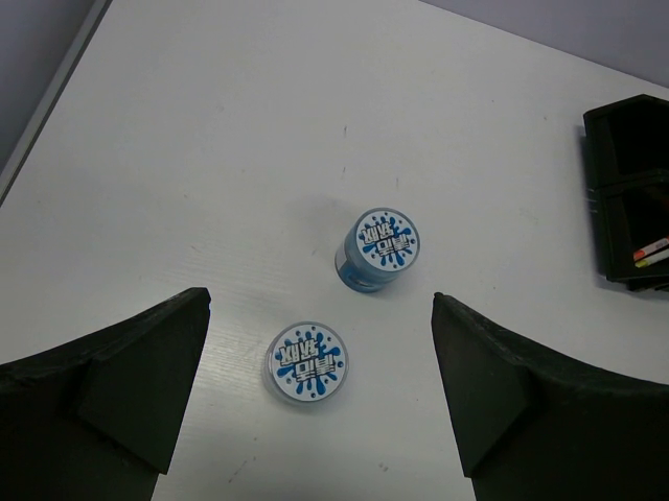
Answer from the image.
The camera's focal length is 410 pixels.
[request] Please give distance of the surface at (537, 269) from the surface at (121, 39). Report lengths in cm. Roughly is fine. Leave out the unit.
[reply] 54
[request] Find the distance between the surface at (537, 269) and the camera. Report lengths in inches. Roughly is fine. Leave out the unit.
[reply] 19
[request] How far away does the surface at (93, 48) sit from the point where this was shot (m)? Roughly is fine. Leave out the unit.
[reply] 0.44
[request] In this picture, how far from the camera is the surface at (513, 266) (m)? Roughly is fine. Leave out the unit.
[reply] 0.47
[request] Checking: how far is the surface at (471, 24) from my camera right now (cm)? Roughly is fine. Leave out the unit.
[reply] 60
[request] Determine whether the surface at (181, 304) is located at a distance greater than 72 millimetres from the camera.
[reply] yes
